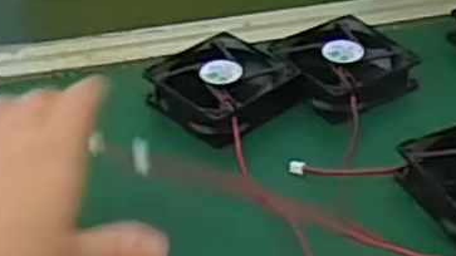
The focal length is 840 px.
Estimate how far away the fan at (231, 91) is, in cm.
57.7
